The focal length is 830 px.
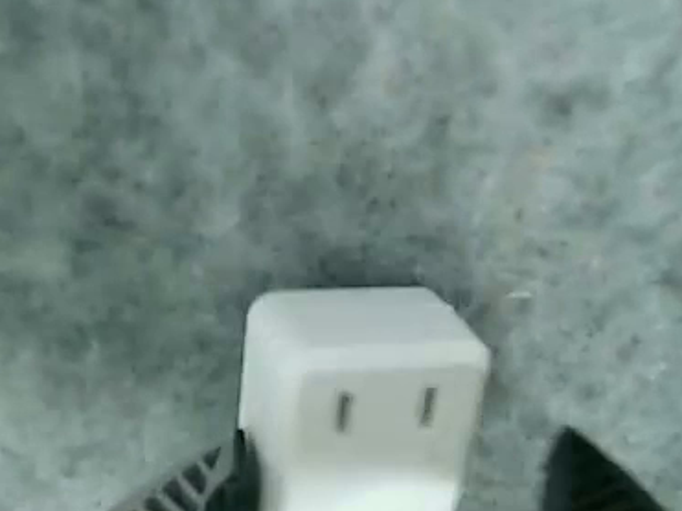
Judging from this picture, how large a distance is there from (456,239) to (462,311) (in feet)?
0.042

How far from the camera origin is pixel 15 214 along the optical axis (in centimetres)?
12.4

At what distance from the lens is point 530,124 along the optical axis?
12.6cm

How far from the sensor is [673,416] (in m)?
0.149

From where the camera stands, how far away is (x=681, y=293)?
0.139m

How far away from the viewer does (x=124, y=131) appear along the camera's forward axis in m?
0.121

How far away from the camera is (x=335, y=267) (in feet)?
0.434

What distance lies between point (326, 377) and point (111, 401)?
0.051 metres

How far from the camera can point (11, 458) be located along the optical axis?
140 millimetres

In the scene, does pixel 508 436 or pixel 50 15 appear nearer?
pixel 50 15

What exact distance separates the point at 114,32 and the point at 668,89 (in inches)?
3.17

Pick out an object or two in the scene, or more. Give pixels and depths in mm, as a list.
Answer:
- white outlet socket [363,469]: 108 mm

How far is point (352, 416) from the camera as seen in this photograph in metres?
0.105

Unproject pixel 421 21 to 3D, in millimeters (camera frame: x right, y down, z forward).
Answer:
(11, -33, 120)

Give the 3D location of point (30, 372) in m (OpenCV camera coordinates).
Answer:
(-0.051, 0.019, 0.134)

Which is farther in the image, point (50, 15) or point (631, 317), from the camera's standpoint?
point (631, 317)

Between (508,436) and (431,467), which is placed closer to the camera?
(431,467)
